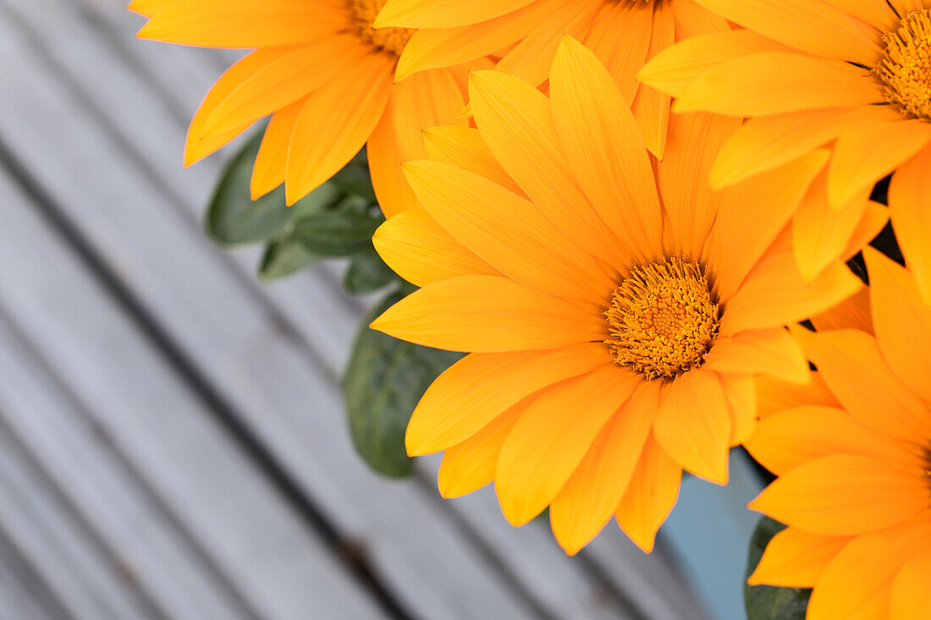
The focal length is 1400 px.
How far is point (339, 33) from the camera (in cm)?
23.7
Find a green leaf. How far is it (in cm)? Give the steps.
Pixel: (388, 391)
Edge pixels: (378, 471), (399, 293)
Apparent span = sqrt((399 - 378)^2 + (471 - 293)^2) = 179 px
Real span ≈ 3.6 cm
Distance from the camera = focal length * real span / apparent span = 1400 * 3.6 / 179 = 28.2 cm
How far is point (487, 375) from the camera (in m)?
0.208
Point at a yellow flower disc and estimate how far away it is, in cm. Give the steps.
Pixel: (663, 318)
Edge pixels: (635, 370), (692, 262)
Apparent span = sqrt((692 - 635)^2 + (370 - 262)^2) = 122 px
Real span ≈ 2.0 cm
Distance from the camera = focal length * real span / apparent span = 1400 * 2.0 / 122 = 23.0 cm
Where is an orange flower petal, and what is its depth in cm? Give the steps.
Pixel: (489, 316)
Edge pixels: (371, 322), (604, 322)
Apparent span = 604 - 371 = 233 px
Real span ≈ 3.5 cm
Distance from the camera = focal length * real span / apparent span = 1400 * 3.5 / 233 = 21.0 cm
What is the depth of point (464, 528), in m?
0.382
